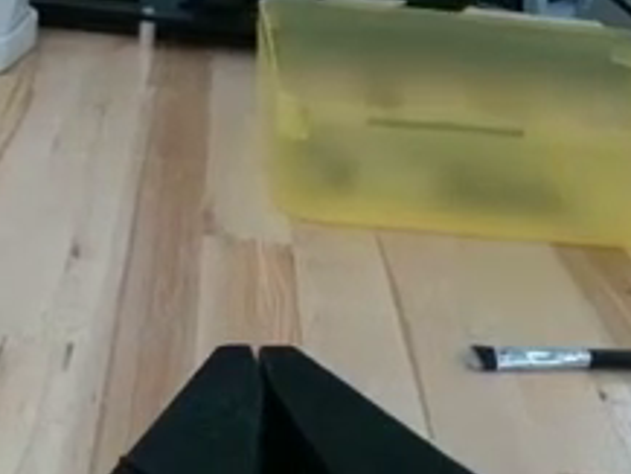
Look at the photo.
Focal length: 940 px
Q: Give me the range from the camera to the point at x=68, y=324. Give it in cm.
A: Around 38.0cm.
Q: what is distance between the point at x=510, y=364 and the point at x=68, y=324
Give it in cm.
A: It's about 18.4cm.
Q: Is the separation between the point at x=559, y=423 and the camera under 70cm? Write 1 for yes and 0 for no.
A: 1
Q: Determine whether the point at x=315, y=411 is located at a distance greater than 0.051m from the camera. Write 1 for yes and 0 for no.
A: 1
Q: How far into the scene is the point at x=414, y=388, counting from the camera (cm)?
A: Depth: 38.4cm.
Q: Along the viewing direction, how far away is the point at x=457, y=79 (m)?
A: I'd estimate 0.661m.
